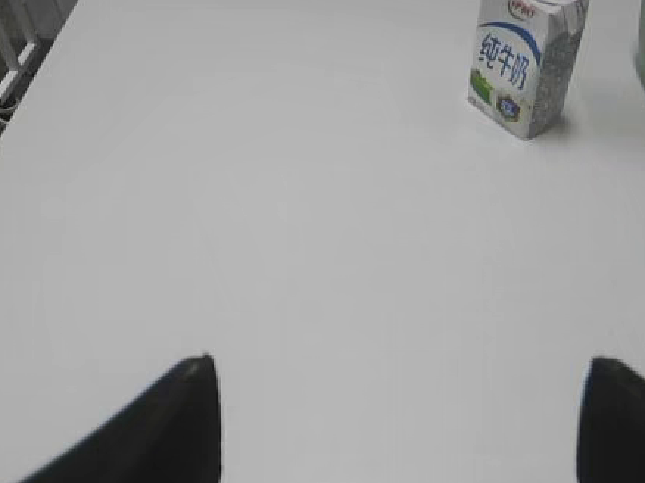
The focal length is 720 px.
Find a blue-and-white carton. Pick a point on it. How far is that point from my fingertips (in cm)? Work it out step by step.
Where the fingertips would meet: pixel (399, 416), depth ≈ 12.0 cm
Blue-and-white carton: pixel (530, 27), depth ≈ 46.8 cm
Forward = object depth - fingertip depth = 46.8 - 12.0 = 34.8 cm
Right of the fingertips ≈ 9.1 cm
Down from the fingertips ≈ -15.7 cm
Distance = √(forward² + right² + down²) = √(34.8² + 9.1² + (-15.7)²) = 39.2 cm
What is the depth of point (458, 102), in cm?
55.2
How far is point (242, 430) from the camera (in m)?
0.372
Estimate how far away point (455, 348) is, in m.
0.405
